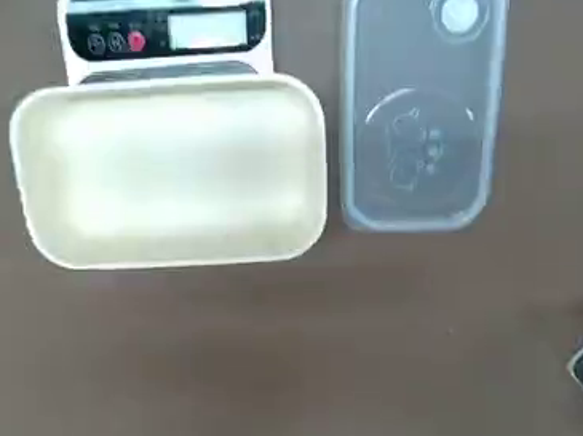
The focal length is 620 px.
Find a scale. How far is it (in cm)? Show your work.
Location: (144, 27)
Edge pixels: (60, 34), (270, 20)
Apparent size = sqrt((270 - 60)^2 + (34 - 20)^2) = 210 px
Actual size: about 14.8 cm
Distance from the camera = focal length * actual size / apparent size = 620 * 14.8 / 210 = 43.7 cm
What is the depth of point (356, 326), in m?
0.533
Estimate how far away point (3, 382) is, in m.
0.566
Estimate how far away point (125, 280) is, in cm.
52.2
